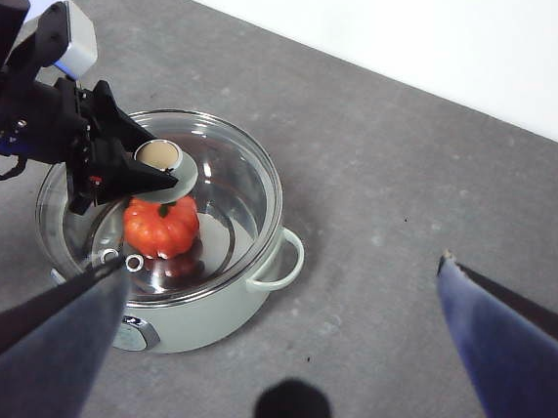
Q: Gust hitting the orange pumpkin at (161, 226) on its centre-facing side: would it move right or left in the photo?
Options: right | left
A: left
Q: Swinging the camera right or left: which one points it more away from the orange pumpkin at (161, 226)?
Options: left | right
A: right
